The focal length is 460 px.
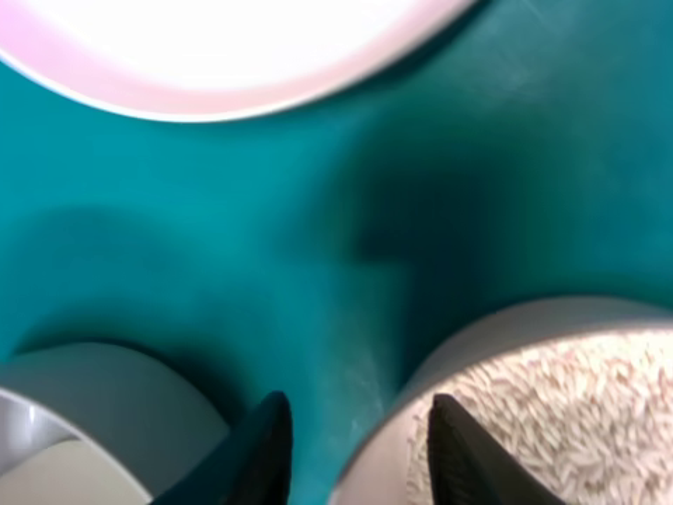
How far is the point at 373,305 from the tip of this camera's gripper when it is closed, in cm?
4.4

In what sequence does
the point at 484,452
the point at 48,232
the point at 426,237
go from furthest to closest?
the point at 48,232, the point at 426,237, the point at 484,452

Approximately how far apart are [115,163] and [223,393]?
0.269 ft

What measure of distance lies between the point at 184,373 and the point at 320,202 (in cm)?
7.7

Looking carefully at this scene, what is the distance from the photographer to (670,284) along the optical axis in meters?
0.11

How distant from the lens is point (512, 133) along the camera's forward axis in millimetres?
114

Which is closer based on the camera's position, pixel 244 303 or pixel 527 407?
pixel 527 407

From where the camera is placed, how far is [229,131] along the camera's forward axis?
0.435ft

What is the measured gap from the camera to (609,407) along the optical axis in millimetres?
111

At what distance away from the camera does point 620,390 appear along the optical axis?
110 mm

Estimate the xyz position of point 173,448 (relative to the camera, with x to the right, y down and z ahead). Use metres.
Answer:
(-0.043, 0.051, 0.121)

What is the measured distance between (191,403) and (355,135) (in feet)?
0.32

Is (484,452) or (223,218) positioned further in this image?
(223,218)

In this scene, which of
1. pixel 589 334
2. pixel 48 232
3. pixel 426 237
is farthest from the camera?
pixel 48 232

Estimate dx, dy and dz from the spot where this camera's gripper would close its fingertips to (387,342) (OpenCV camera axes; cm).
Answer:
(1.1, -0.7, 4.1)

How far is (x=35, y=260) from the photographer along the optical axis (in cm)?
16.1

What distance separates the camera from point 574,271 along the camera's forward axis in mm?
118

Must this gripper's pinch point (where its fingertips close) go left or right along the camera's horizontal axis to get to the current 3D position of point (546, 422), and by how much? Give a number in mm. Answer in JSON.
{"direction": "right", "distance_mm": 50}

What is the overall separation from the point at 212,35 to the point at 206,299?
0.08 metres

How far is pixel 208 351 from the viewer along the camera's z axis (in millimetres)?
152

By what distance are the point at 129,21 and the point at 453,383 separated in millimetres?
130

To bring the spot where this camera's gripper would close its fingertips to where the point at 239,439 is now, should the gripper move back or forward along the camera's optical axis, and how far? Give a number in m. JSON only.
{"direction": "back", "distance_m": 0.022}

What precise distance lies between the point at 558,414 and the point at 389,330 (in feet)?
0.16

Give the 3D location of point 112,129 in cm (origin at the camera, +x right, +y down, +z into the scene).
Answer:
(-6.8, -3.8, 14.2)

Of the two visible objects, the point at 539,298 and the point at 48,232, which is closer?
the point at 539,298

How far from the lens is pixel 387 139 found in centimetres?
12.2

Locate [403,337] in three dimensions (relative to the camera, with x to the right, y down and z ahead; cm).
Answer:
(2.0, 2.5, 13.4)
